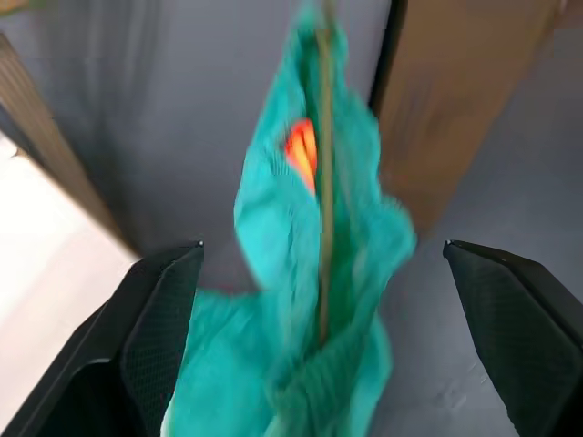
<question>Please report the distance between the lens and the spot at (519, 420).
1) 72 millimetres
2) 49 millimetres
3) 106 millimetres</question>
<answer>1</answer>
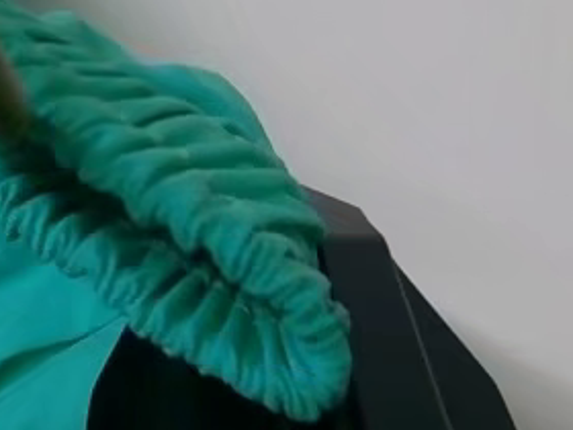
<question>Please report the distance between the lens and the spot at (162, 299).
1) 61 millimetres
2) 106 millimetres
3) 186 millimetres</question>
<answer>1</answer>
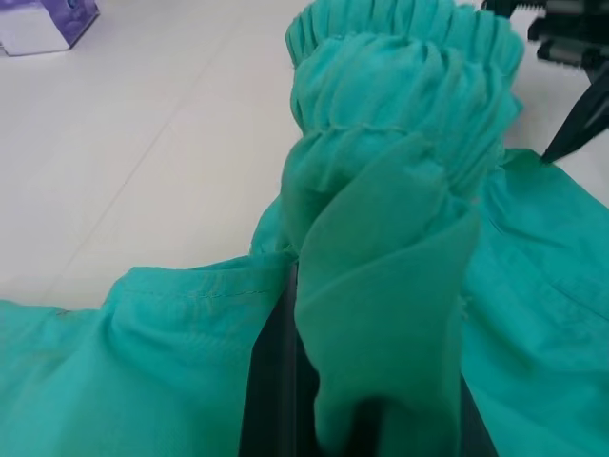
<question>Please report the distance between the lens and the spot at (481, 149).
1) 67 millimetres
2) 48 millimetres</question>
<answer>1</answer>
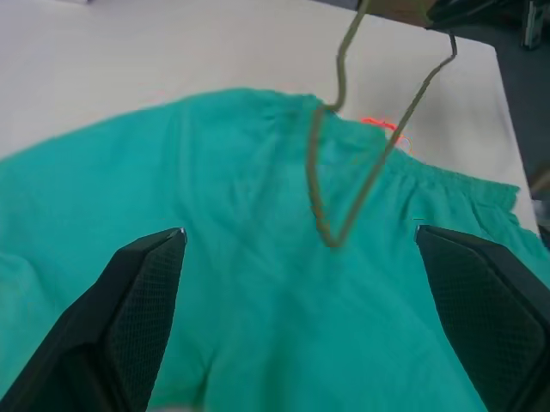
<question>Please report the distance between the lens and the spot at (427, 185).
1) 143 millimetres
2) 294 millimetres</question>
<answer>2</answer>
